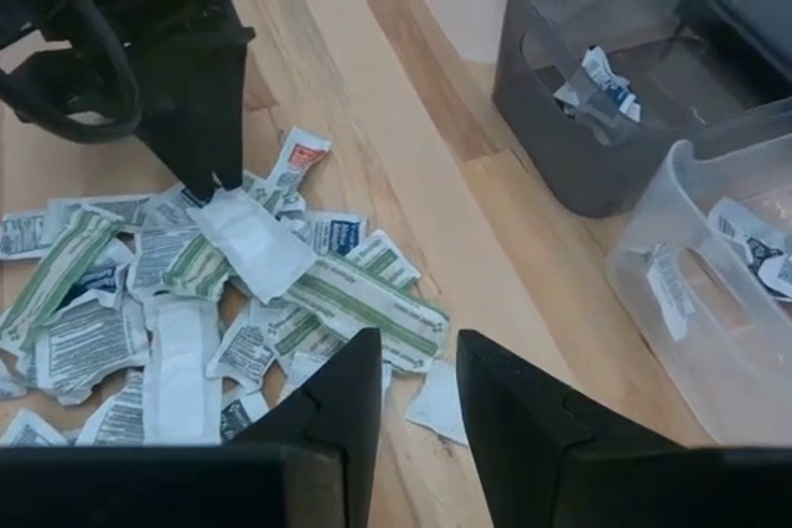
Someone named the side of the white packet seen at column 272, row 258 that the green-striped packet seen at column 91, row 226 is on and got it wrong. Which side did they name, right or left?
Right.
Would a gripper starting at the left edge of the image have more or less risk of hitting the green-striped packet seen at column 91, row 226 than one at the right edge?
More.
